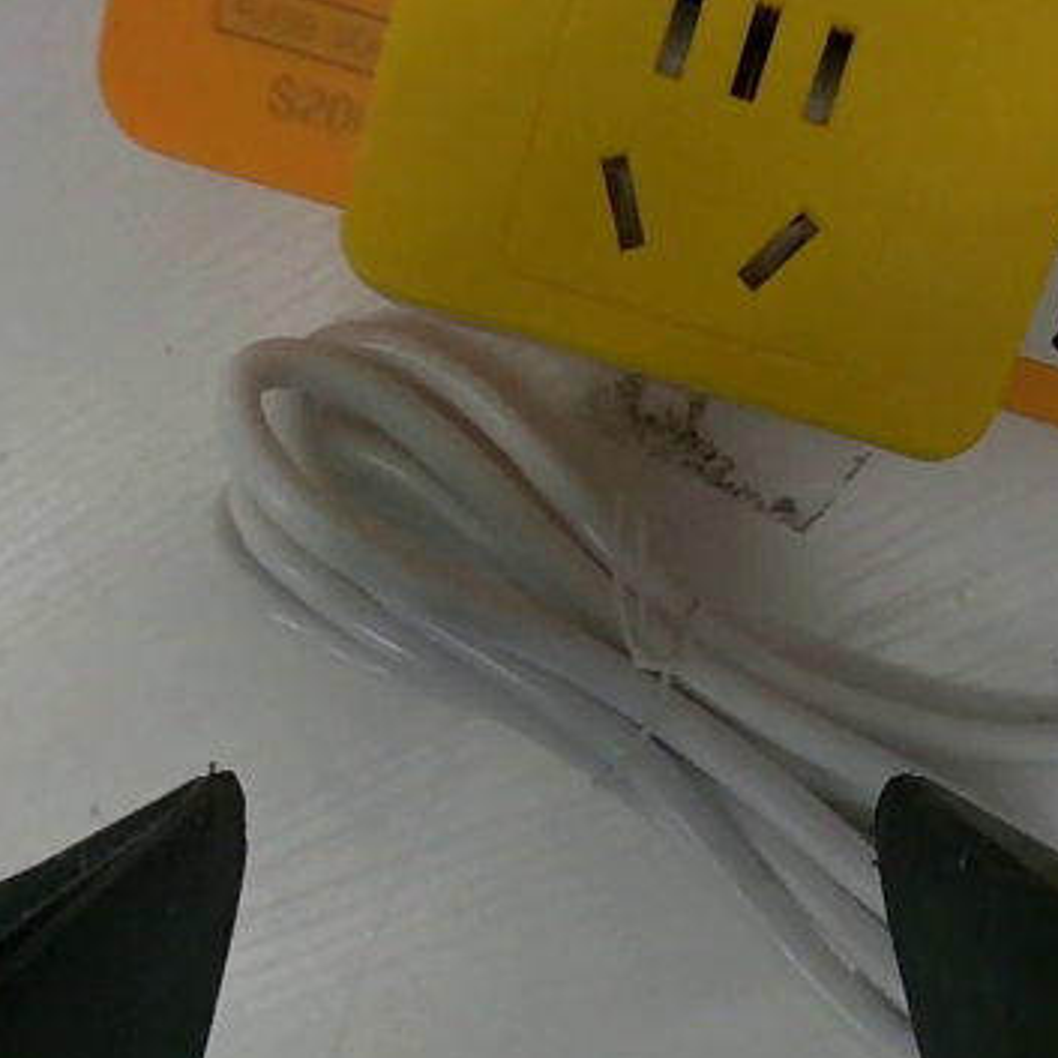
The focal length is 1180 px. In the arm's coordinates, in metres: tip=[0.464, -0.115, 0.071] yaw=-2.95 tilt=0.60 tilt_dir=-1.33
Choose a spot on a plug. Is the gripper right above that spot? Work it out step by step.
Plug: pixel (762, 166)
Where the gripper would land: (569, 694)
Gap right in the image ≈ 0.022 m
Gap up in the image ≈ 0.075 m
Image right, in the arm's axes = (cos(yaw), sin(yaw)) = (cos(-2.95), sin(-2.95)) = (-0.982, -0.190)
Image up, in the arm's axes = (-sin(yaw), cos(yaw)) = (0.190, -0.982)
Move = gap right × image right + gap up × image up = 0.022 × (-0.982, -0.190) + 0.075 × (0.190, -0.982) = (-0.007, -0.078) m
Target = tip + move = (0.464, -0.115) + (-0.007, -0.078) = (0.457, -0.193) m
Length of the move = √((-0.007)² + (-0.078)²) = 0.078 m
Lined up (within 0.02 m)? 0.078 ≥ 0.02, so no
